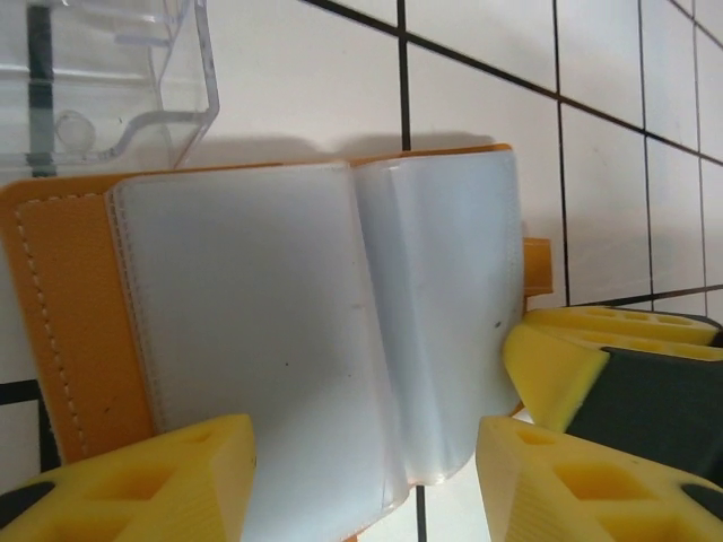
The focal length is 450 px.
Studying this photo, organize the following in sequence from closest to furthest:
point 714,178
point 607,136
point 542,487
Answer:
point 542,487 < point 607,136 < point 714,178

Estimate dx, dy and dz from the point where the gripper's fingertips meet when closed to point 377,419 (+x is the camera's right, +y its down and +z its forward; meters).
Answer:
(0.004, 0.006, 0.028)

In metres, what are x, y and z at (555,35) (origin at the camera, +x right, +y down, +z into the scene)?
(0.092, -0.112, 0.208)

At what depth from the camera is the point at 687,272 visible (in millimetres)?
306

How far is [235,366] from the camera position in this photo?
0.097m

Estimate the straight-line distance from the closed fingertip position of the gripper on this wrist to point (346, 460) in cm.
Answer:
2.6

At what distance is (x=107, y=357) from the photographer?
82 millimetres

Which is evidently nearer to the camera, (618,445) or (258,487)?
(258,487)

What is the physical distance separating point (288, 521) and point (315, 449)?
1.7 centimetres

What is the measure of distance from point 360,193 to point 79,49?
7.1 centimetres

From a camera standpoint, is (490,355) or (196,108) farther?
(490,355)

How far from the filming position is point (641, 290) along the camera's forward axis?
0.257 metres

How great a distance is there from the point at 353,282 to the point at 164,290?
0.047 metres

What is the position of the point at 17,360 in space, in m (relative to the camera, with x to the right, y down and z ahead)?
(-0.065, 0.017, 0.084)

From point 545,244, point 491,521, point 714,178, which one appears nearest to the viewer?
point 491,521

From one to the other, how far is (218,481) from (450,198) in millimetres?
99

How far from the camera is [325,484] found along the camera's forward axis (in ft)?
0.365

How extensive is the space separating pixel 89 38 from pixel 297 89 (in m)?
0.050

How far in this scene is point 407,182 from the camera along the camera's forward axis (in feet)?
0.417

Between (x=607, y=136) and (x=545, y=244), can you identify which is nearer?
(x=545, y=244)

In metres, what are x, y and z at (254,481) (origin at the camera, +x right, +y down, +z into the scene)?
(-0.023, 0.047, 0.100)

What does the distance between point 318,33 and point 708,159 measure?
353 millimetres

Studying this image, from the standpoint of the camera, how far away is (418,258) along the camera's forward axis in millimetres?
130

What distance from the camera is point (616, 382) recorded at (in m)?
0.123

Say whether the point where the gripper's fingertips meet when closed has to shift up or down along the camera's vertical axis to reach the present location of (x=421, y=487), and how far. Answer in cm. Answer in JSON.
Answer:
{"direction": "down", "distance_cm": 3.7}

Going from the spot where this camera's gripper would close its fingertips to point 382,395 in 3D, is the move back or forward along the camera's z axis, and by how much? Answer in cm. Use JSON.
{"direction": "forward", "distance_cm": 3.0}

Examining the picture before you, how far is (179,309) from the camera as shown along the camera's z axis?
0.295 feet
